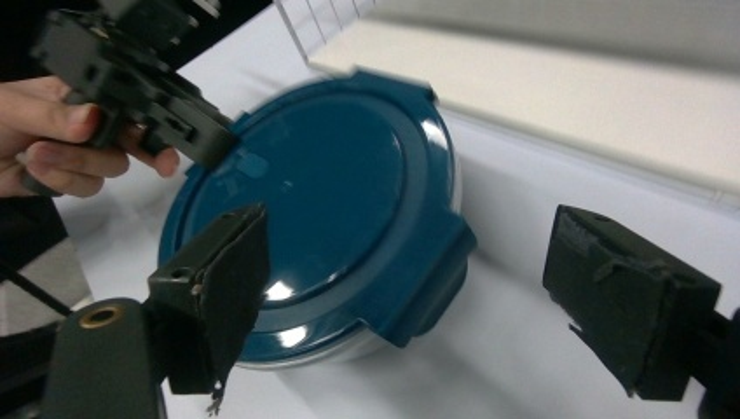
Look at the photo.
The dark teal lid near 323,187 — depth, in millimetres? The dark teal lid near 323,187 has a depth from the camera of 165 mm.
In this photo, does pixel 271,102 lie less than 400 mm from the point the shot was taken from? yes
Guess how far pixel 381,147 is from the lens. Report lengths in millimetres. The distance between the lens and pixel 381,147 is 164 mm.
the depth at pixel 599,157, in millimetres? The depth of pixel 599,157 is 211 mm.
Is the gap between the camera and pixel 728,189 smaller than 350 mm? yes
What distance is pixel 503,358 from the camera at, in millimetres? The photo places pixel 503,358 at a depth of 170 mm.
